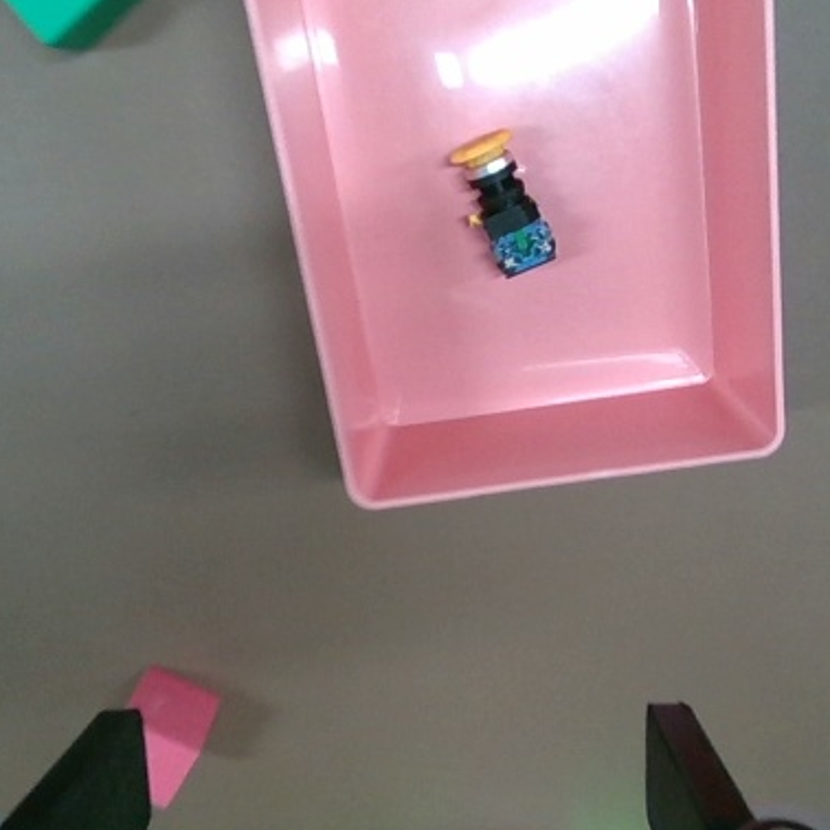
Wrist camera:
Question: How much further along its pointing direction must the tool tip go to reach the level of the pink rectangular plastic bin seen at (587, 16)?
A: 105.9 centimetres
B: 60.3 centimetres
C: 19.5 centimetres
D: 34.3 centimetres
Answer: D

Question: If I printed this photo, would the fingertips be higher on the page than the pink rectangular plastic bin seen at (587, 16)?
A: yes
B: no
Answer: B

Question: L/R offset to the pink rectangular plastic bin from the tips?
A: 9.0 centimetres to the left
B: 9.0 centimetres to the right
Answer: B

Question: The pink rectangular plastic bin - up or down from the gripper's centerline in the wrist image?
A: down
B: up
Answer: B

